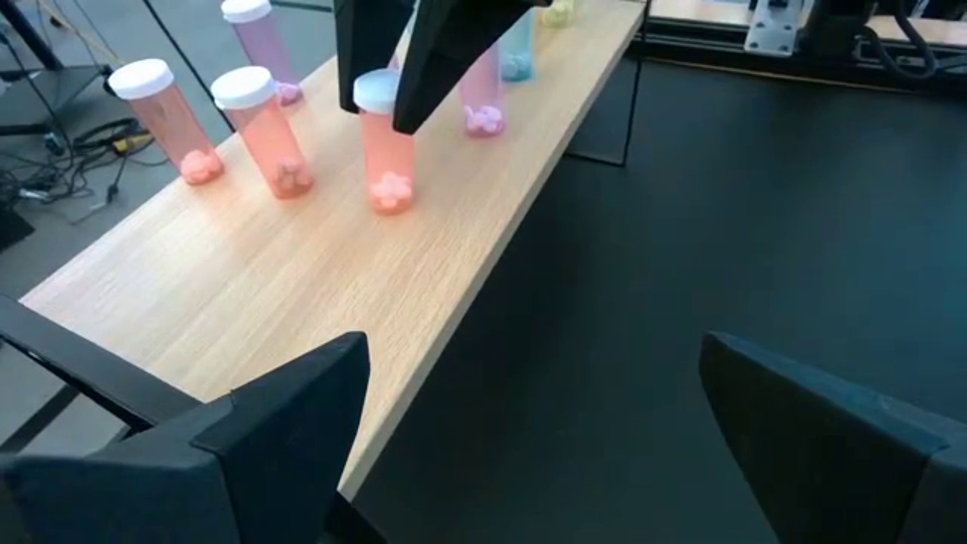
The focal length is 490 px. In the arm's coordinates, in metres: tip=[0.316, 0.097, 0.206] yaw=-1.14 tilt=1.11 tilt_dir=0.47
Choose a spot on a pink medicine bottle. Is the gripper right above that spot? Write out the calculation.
Pink medicine bottle: at (390, 151)
Spot straight below the gripper: below the image
Error right in the image ~ -0.056 m
Error up in the image ~ 0.131 m
Image right, in the arm's axes = (cos(yaw), sin(yaw)) = (cos(-1.14), sin(-1.14)) = (0.418, -0.909)
Image up, in the arm's axes = (-sin(yaw), cos(yaw)) = (0.909, 0.418)
Move = error right * image right + error up * image up = -0.056 * (0.418, -0.909) + 0.131 * (0.909, 0.418) = (0.096, 0.106) m
Target = tip + move = (0.316, 0.097) + (0.096, 0.106) = (0.412, 0.203) m
Distance to move = sqrt(0.096**2 + 0.106**2) = 0.143 m
Lined up (within 0.02 m)? 0.143 >= 0.02, so no
